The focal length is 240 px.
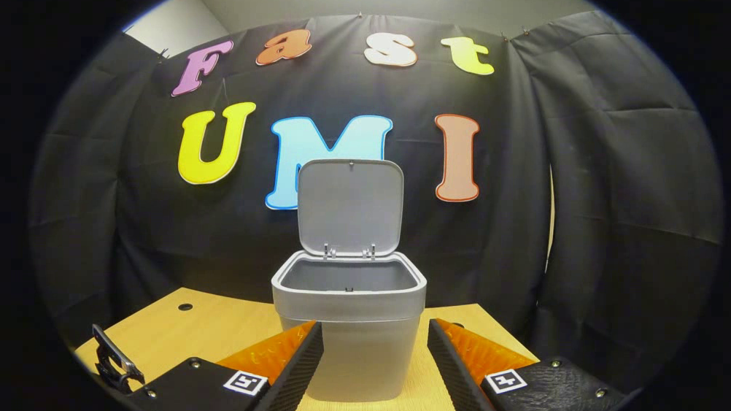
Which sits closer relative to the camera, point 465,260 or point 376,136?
point 376,136

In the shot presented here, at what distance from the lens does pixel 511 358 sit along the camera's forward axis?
0.071 meters

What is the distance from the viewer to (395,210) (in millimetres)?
416

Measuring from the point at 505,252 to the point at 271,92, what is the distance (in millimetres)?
961

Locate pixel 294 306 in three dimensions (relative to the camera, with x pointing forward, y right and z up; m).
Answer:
(0.233, -0.083, -0.130)

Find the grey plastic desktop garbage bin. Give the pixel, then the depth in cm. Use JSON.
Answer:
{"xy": [349, 320], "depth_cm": 23.7}

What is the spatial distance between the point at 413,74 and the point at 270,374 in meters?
0.821

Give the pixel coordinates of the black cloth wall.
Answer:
(599, 211)

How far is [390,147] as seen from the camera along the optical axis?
2.020 feet

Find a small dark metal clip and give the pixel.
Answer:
(116, 365)

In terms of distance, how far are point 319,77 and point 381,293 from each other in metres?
0.712

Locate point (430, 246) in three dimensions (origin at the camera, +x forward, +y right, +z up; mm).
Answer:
(659, 194, -136)

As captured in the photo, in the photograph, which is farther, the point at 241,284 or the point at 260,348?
the point at 241,284

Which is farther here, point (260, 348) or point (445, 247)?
point (445, 247)

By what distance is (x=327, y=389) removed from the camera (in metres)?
0.244

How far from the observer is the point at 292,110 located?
2.013 ft

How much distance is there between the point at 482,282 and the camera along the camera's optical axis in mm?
686

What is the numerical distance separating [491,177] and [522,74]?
0.548 meters

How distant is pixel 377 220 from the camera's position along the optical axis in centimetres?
41.9

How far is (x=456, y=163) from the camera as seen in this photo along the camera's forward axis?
631 mm
